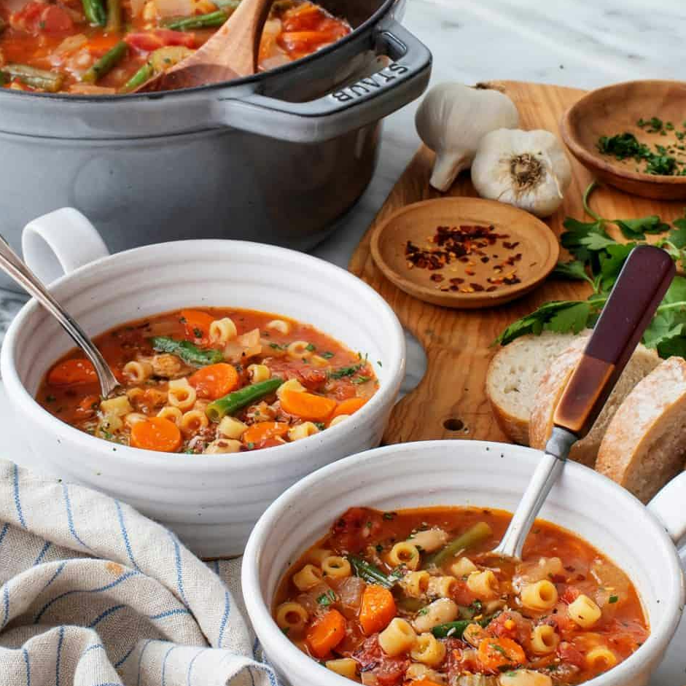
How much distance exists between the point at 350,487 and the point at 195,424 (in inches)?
15.2

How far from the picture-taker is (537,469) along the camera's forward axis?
1933 millimetres

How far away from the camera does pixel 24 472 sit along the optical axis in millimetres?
2115

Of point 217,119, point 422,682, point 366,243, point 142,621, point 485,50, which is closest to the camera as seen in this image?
point 422,682

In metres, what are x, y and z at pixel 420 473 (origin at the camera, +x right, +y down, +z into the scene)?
(0.13, 0.21, 1.99)

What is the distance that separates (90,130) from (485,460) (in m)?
1.03

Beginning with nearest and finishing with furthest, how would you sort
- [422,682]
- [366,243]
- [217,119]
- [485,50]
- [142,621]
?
1. [422,682]
2. [142,621]
3. [217,119]
4. [366,243]
5. [485,50]

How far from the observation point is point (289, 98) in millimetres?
2460

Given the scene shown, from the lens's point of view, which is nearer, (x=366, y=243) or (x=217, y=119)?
(x=217, y=119)

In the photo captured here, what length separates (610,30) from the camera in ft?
13.6

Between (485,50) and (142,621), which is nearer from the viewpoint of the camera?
(142,621)

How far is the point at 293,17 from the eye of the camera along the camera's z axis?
338 cm

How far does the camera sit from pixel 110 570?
1964 millimetres

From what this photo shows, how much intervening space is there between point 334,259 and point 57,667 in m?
1.43

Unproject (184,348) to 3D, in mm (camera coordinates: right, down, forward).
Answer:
(-312, 12, 2390)

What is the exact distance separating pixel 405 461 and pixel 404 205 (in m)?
1.29

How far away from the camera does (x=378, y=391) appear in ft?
7.01

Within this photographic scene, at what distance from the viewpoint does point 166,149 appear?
97.0 inches

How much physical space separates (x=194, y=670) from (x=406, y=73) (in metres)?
1.26

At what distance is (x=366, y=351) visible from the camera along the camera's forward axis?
2417 millimetres

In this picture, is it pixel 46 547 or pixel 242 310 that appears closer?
pixel 46 547

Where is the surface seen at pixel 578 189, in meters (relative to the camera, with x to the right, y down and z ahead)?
(0.63, -0.41, 3.25)

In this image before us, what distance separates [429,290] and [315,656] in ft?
3.93
